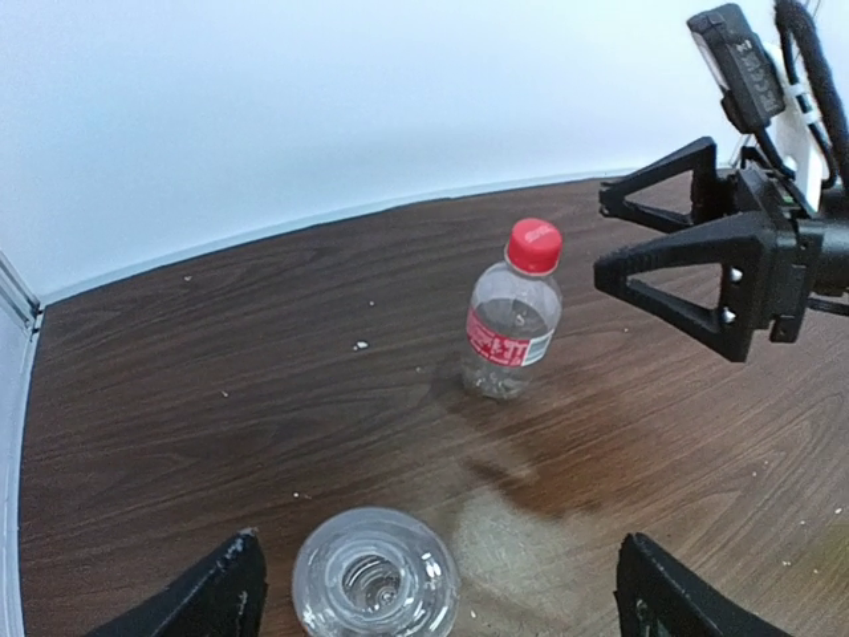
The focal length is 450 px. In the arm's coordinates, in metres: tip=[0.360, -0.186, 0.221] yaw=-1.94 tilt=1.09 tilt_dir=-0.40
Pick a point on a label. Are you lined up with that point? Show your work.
Label: pixel (508, 352)
Spot straight below the gripper: (429, 588)
Offset right in the picture ≈ 0.053 m
Offset up in the picture ≈ 0.154 m
Picture right, in the arm's axes = (cos(yaw), sin(yaw)) = (cos(-1.94), sin(-1.94)) = (-0.361, -0.933)
Picture up, in the arm's axes = (-sin(yaw), cos(yaw)) = (0.933, -0.361)
Move = offset right × picture right + offset up × picture up = 0.053 × (-0.361, -0.933) + 0.154 × (0.933, -0.361) = (0.125, -0.105) m
Target = tip + move = (0.360, -0.186) + (0.125, -0.105) = (0.485, -0.291) m
Distance to move = √(0.125² + (-0.105)²) = 0.163 m
Lined up (within 0.02 m)? 0.163 ≥ 0.02, so no
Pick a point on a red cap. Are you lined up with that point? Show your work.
Red cap: pixel (535, 246)
Spot straight below the gripper: (429, 588)
Offset right in the picture ≈ 0.055 m
Offset up in the picture ≈ 0.170 m
Picture right, in the arm's axes = (cos(yaw), sin(yaw)) = (cos(-1.94), sin(-1.94)) = (-0.361, -0.933)
Picture up, in the arm's axes = (-sin(yaw), cos(yaw)) = (0.933, -0.361)
Move = offset right × picture right + offset up × picture up = 0.055 × (-0.361, -0.933) + 0.170 × (0.933, -0.361) = (0.139, -0.113) m
Target = tip + move = (0.360, -0.186) + (0.139, -0.113) = (0.499, -0.299) m
Distance to move = √(0.139² + (-0.113)²) = 0.179 m
Lined up (within 0.02 m)? 0.179 ≥ 0.02, so no
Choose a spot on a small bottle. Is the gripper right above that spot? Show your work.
Small bottle: pixel (518, 299)
Spot straight below the gripper: (429, 588)
Offset right in the picture ≈ 0.053 m
Offset up in the picture ≈ 0.166 m
Picture right, in the arm's axes = (cos(yaw), sin(yaw)) = (cos(-1.94), sin(-1.94)) = (-0.361, -0.933)
Picture up, in the arm's axes = (-sin(yaw), cos(yaw)) = (0.933, -0.361)
Move = offset right × picture right + offset up × picture up = 0.053 × (-0.361, -0.933) + 0.166 × (0.933, -0.361) = (0.136, -0.109) m
Target = tip + move = (0.360, -0.186) + (0.136, -0.109) = (0.496, -0.295) m
Distance to move = √(0.136² + (-0.109)²) = 0.174 m
Lined up (within 0.02 m)? 0.174 ≥ 0.02, so no
